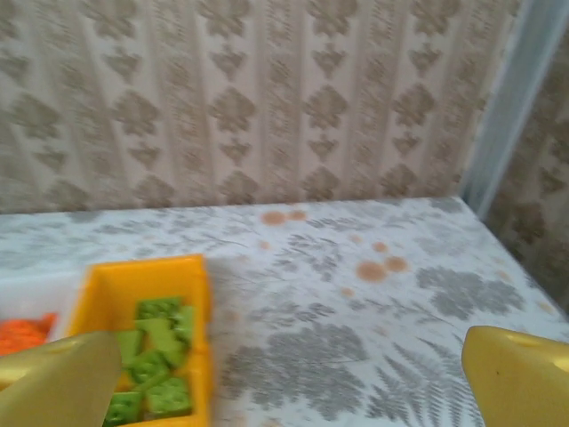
Q: please estimate depth for the green bricks at (156, 365)
Reply in plain English.
A: Close to 33.6 centimeters.
Q: Depth-wise, which is further back, pixel (21, 144) or pixel (224, 389)? Reply in plain English.
A: I think pixel (21, 144).
Q: what is distance of pixel (1, 155) to the camera
Reply in plain English.
A: Looks like 51.8 centimeters.
